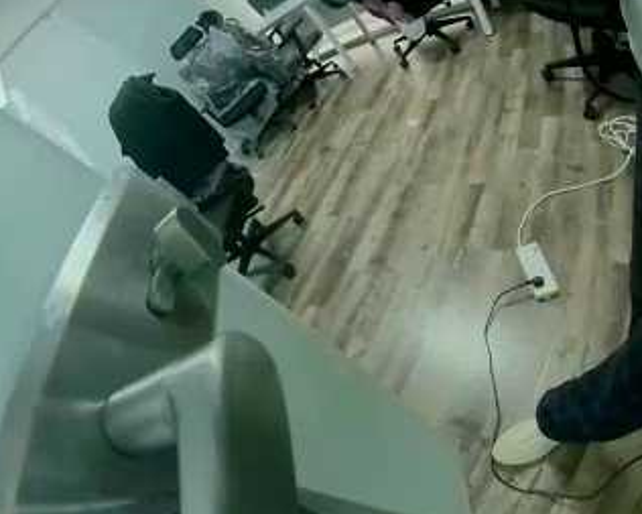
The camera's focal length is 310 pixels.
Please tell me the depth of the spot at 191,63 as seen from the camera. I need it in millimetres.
Roughly 2385mm.

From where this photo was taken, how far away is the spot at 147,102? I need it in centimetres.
Roughly 120cm.

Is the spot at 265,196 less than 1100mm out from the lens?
No.

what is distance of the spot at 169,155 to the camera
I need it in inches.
Roughly 55in.

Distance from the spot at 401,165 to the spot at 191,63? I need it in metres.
Roughly 2.06m.

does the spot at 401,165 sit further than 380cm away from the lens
No.

